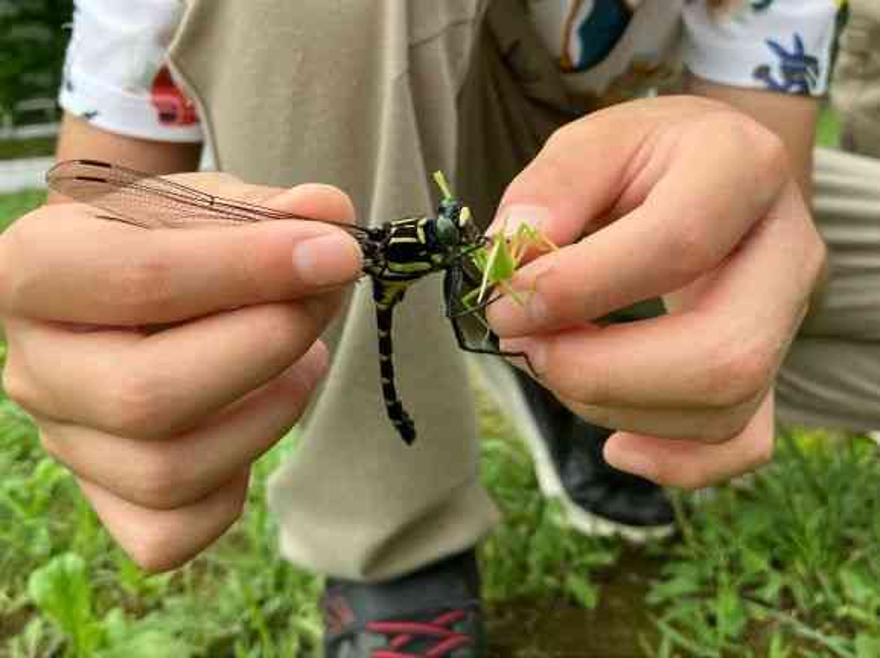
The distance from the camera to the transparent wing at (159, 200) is 25.5 cm.
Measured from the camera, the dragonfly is 25.5 cm away.
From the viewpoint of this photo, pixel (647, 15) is 33.3 cm away.
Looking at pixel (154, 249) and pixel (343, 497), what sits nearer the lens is pixel (154, 249).
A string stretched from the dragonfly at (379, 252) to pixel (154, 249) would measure 4.4 cm.
